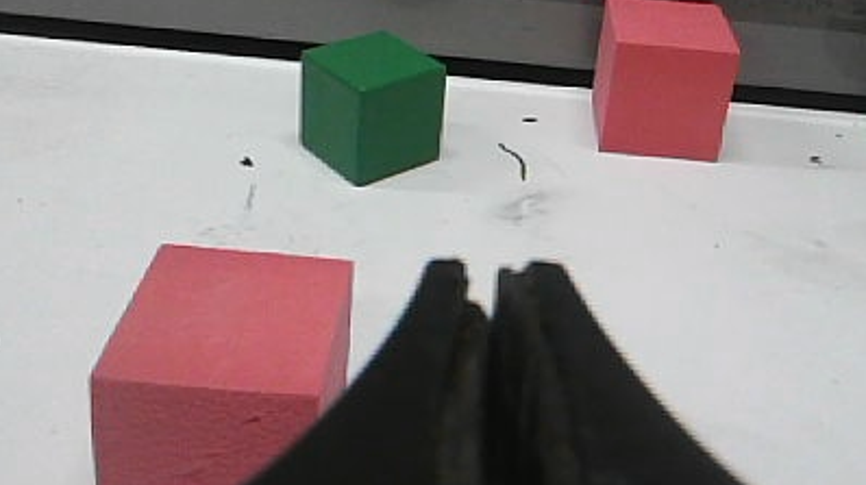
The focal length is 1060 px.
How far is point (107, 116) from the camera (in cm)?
50.9
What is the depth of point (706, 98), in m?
0.511
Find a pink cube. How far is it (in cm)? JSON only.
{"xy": [666, 55], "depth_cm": 50.1}
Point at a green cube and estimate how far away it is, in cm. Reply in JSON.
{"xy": [370, 90], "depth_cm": 45.6}
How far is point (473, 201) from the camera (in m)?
0.476
